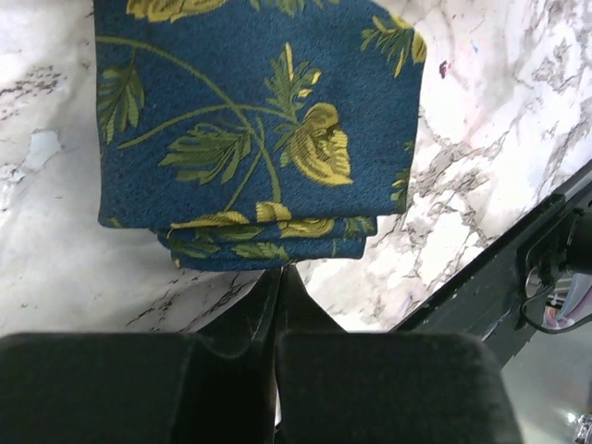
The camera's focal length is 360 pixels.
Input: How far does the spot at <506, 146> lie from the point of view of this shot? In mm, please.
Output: 274 millimeters.
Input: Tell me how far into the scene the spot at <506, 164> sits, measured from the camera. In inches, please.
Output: 11.0 inches.
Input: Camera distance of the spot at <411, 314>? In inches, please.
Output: 9.4 inches.
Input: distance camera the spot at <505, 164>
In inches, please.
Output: 11.0 inches.
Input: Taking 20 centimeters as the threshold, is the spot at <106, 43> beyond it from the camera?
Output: No.
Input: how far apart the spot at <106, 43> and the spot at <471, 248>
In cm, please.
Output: 26.1 centimeters.
